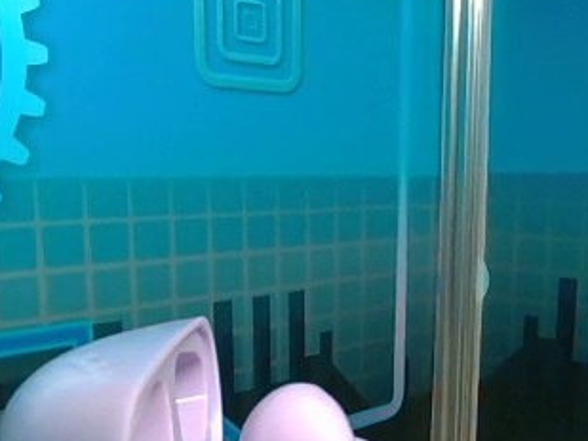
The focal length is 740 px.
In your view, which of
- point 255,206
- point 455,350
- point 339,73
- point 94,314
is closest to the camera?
point 94,314

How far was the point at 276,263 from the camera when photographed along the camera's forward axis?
2.243 ft

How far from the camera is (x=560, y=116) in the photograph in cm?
75.8

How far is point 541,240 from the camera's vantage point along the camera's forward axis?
77.6 cm

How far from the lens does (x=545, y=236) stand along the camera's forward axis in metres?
0.77

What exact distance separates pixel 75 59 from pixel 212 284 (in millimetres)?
210

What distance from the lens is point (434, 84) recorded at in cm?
82.0

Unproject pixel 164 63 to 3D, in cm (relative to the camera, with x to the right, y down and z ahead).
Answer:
(-10.2, -12.2, 60.1)

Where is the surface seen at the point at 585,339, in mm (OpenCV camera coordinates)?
(296, 121, 742)

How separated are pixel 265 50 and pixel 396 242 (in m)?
0.25

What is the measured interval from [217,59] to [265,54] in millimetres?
52

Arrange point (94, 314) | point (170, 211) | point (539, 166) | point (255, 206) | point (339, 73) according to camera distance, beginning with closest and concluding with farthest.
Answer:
point (94, 314) → point (170, 211) → point (255, 206) → point (339, 73) → point (539, 166)

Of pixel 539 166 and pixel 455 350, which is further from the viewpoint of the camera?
pixel 455 350

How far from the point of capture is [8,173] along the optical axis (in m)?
0.52

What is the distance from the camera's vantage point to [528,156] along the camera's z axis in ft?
2.58

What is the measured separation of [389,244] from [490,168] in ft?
0.48

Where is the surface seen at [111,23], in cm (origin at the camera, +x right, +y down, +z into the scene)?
(-13.6, -14.5, 57.1)

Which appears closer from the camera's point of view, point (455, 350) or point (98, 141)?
point (98, 141)

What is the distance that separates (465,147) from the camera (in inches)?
32.10

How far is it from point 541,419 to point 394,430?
15.8 centimetres

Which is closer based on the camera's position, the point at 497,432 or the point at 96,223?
the point at 96,223

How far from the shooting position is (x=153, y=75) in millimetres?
595

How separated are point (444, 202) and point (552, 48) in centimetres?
19.0
